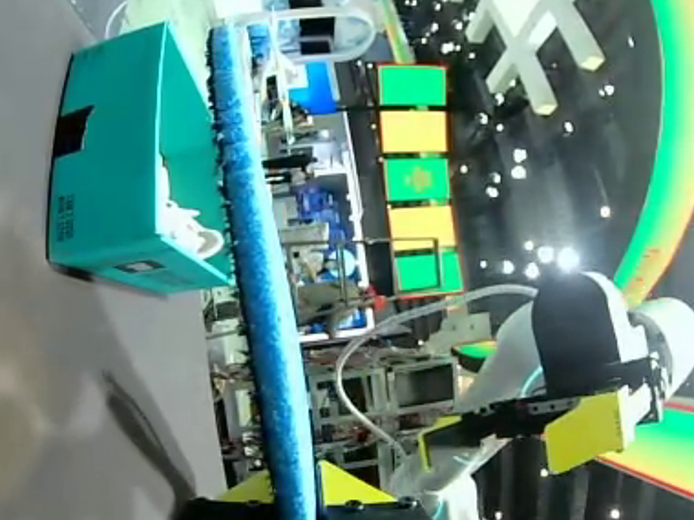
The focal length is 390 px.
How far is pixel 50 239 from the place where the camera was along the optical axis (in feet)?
1.070

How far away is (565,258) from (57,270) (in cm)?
577.7

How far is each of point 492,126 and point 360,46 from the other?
2.640 metres

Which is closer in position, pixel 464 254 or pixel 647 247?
pixel 647 247

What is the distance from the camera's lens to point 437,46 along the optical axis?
6.876 m

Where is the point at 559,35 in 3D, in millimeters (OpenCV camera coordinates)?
(3127, -3462, 4379)

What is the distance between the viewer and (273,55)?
5.409m

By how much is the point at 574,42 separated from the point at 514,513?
294.05 inches

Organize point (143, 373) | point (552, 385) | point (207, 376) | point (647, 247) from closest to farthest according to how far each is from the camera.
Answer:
point (552, 385) < point (143, 373) < point (207, 376) < point (647, 247)

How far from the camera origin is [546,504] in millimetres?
4593

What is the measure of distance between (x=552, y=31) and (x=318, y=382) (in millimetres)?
5753

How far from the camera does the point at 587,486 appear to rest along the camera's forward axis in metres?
3.958

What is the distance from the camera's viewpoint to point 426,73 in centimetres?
648.6

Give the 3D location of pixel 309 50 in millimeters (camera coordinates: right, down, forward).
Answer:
(-562, -3568, 5811)

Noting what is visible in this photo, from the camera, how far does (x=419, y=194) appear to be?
706.7cm

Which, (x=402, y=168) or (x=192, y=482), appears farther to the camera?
(x=402, y=168)

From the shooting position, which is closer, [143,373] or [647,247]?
[143,373]

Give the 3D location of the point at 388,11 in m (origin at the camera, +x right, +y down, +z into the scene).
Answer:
(0.854, -4.903, 6.405)

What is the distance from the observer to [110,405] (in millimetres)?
402

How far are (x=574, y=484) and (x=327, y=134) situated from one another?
23.036ft

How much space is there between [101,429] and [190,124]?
20.65 inches

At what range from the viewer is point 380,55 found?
22.144ft

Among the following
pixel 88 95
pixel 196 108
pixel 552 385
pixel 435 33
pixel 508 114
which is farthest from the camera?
pixel 435 33
